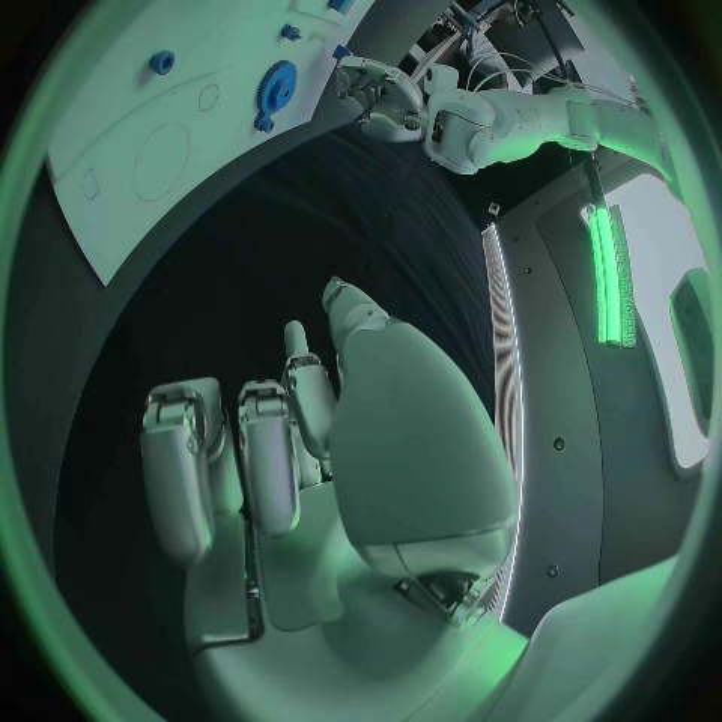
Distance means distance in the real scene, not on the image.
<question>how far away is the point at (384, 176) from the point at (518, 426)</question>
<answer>It comes to 1679 millimetres.</answer>
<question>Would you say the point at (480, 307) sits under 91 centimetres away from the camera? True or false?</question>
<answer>False.</answer>
